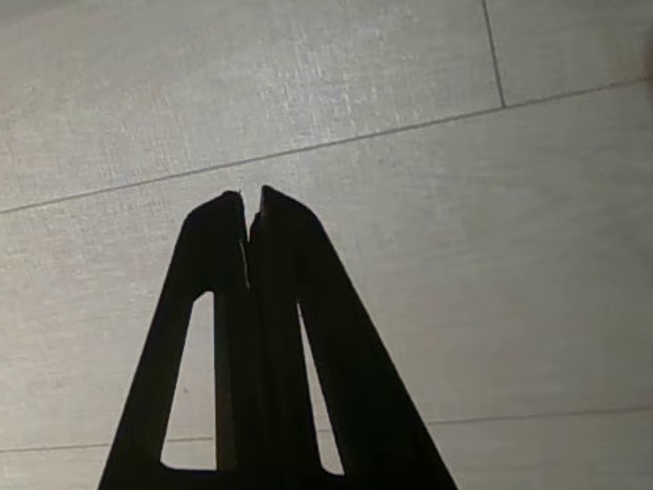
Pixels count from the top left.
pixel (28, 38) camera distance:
55 centimeters
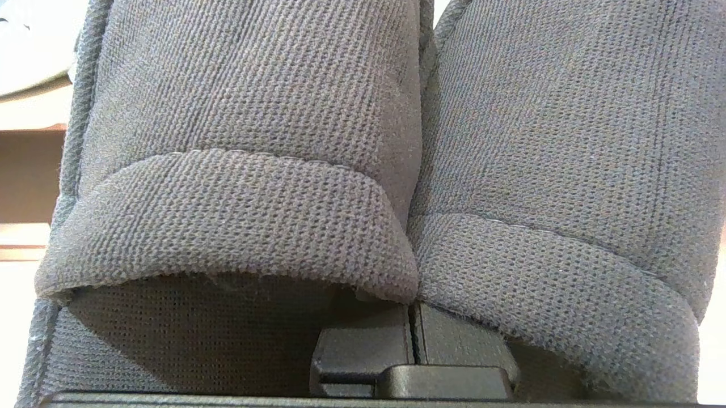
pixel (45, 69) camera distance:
76 centimeters
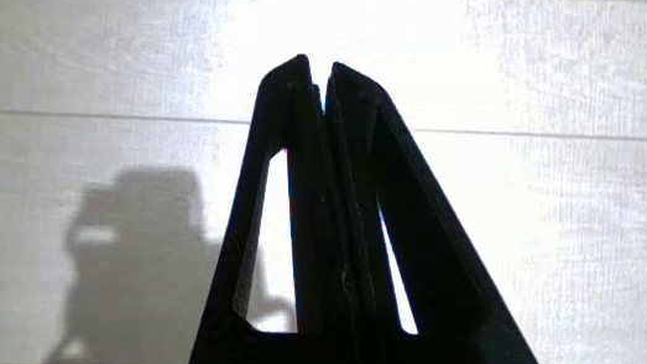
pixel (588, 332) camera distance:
63 centimeters
